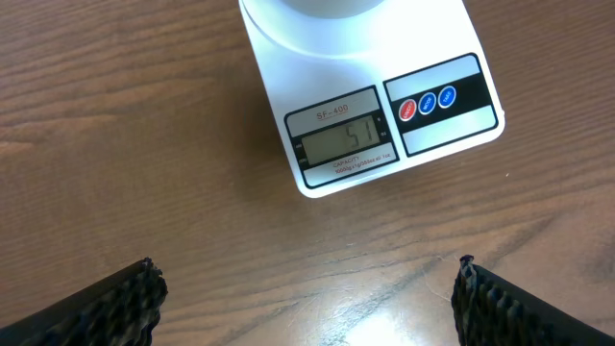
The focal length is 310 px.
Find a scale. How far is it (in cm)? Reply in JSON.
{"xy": [381, 87], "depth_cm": 21.7}
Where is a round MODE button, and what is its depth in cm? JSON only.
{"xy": [447, 96], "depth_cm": 21.5}
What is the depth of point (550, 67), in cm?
23.1
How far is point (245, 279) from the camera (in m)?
0.230
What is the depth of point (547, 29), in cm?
23.4
